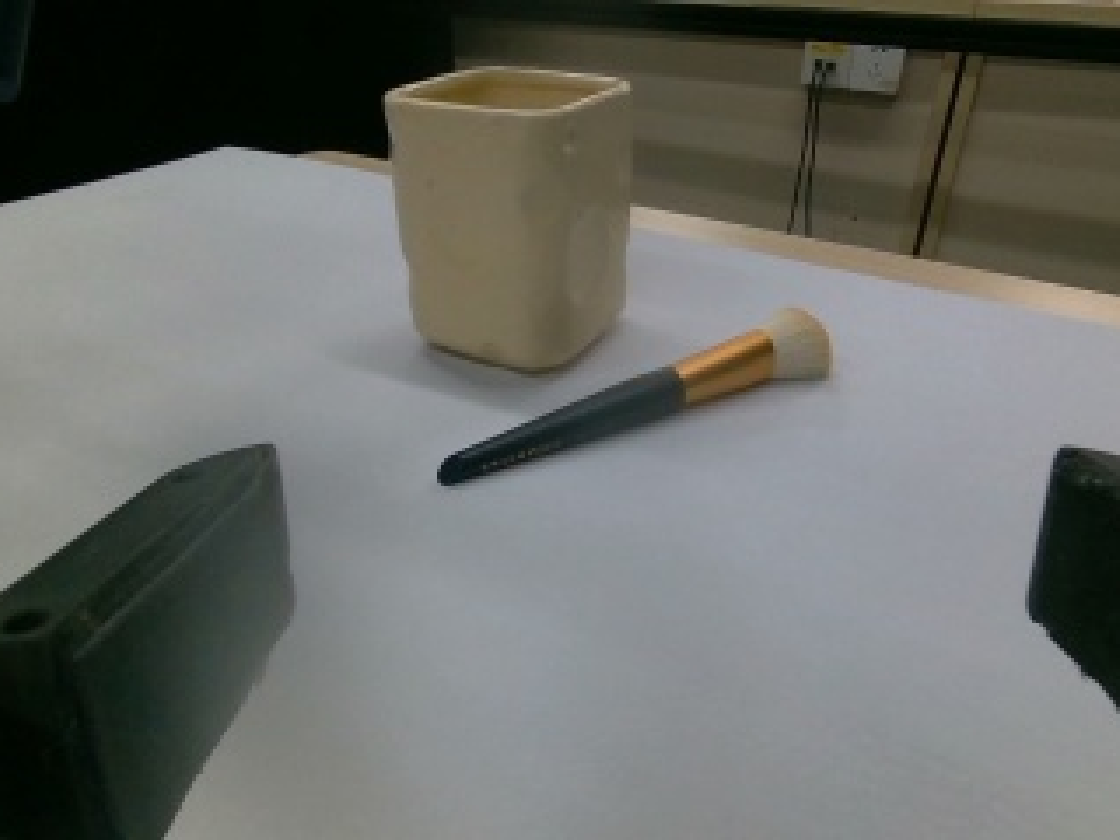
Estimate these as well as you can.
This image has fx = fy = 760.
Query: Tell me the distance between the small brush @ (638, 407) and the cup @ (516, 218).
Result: It's about 8.4 cm.
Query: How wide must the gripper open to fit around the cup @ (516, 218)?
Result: Roughly 9.5 cm.
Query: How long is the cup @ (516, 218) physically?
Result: Estimated 13.6 cm.
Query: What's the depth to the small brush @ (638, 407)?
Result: 28.9 cm from the camera.
